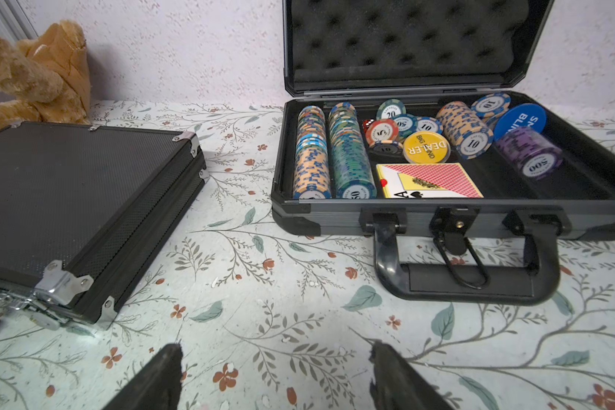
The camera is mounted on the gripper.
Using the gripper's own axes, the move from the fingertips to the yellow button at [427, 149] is 0.177 m to the right, 0.024 m up and 0.240 m forward.
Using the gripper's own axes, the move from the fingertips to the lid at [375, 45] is 0.134 m to the right, 0.134 m up and 0.350 m forward.
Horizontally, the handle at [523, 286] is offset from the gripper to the right.
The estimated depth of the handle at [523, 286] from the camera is 0.189 m.
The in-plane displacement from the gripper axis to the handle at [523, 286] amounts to 0.186 m to the right and 0.040 m down.
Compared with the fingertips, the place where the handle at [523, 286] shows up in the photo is higher.
